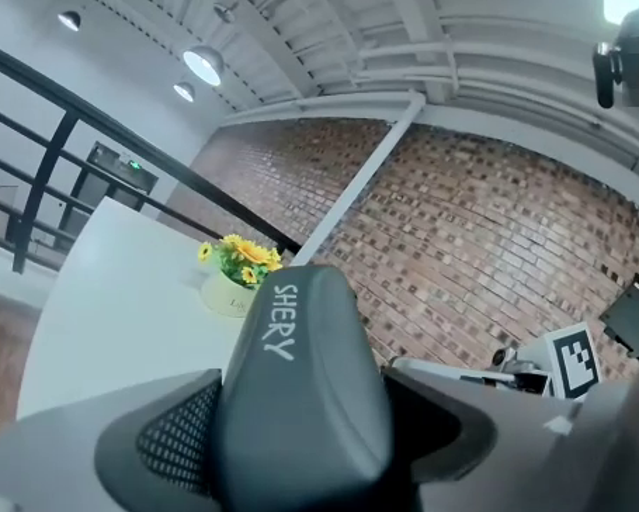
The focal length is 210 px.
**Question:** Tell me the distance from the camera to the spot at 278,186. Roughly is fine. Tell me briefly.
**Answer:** That's 219 cm.

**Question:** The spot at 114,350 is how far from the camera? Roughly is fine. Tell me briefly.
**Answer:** 17 cm from the camera.

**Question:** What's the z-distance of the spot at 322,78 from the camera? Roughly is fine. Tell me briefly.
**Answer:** Maybe 246 cm.

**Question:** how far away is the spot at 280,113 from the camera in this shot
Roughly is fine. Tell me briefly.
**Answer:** Its depth is about 303 cm.

